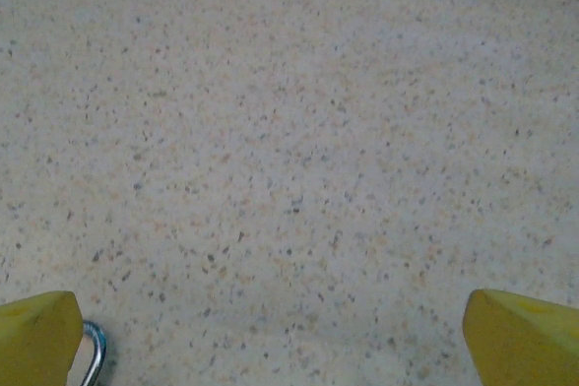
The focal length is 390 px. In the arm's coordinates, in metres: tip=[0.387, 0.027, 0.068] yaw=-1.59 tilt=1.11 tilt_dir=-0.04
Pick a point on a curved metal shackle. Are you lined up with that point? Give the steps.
Curved metal shackle: at (96, 362)
Spot straight below the gripper: (264, 360)
Gap right in the picture ~ -0.060 m
Gap up in the picture ~ -0.001 m
Picture right, in the arm's axes = (cos(yaw), sin(yaw)) = (cos(-1.59), sin(-1.59)) = (-0.019, -1.000)
Picture up, in the arm's axes = (-sin(yaw), cos(yaw)) = (1.000, -0.019)
Move = gap right * picture right + gap up * picture up = -0.060 * (-0.019, -1.000) + (-0.001) * (1.000, -0.019) = (0.000, 0.060) m
Goal = tip + move = (0.387, 0.027) + (0.000, 0.060) = (0.387, 0.087) m
Distance to move = sqrt(0.000**2 + 0.060**2) = 0.060 m
Lined up (within 0.02 m)? 0.060 >= 0.02, so no
